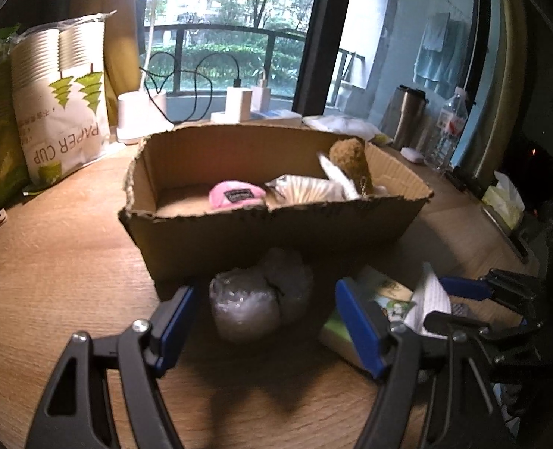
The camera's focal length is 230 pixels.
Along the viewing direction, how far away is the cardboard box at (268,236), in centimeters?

14.0 centimeters

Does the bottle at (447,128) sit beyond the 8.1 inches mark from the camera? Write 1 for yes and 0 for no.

1

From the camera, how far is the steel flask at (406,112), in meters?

0.441 meters

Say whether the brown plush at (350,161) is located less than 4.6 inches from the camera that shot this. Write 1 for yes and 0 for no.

0

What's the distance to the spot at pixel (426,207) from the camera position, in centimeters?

31.2 centimeters

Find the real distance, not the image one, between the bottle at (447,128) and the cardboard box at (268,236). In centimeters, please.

53.0 centimeters

